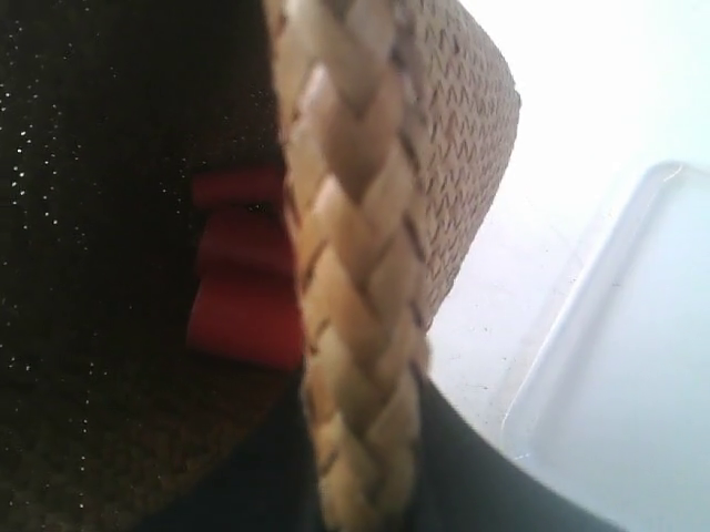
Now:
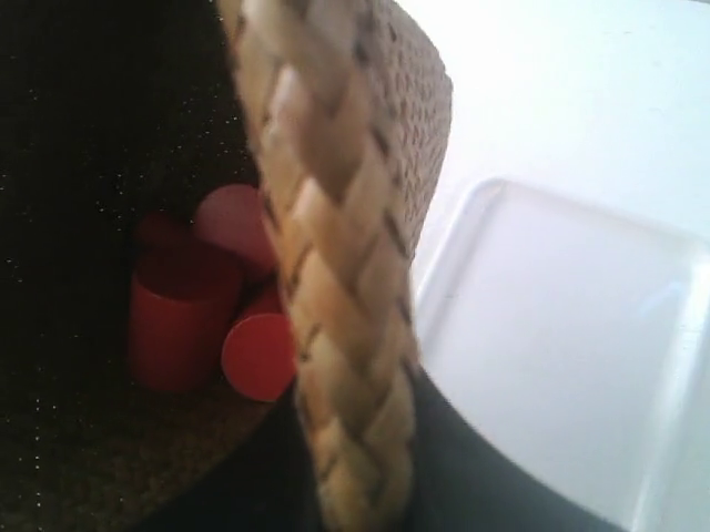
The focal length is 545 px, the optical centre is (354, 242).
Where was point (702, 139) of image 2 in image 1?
out of view
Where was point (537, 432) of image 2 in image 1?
out of view
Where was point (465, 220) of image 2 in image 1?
[635, 204]
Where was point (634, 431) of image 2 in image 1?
out of view
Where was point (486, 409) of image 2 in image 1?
[659, 413]
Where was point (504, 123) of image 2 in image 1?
[682, 104]
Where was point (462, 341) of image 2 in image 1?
[630, 336]
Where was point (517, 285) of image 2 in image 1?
[698, 280]
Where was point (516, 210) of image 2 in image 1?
[697, 198]
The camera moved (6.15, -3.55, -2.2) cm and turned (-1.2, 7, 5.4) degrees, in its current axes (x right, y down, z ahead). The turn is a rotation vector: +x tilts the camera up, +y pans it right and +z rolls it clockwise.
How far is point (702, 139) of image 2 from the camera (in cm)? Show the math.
In image 1: out of view, so can't triangulate
Depth: about 46.0 cm
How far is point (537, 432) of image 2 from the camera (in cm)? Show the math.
In image 1: out of view, so can't triangulate
Depth: about 37.5 cm
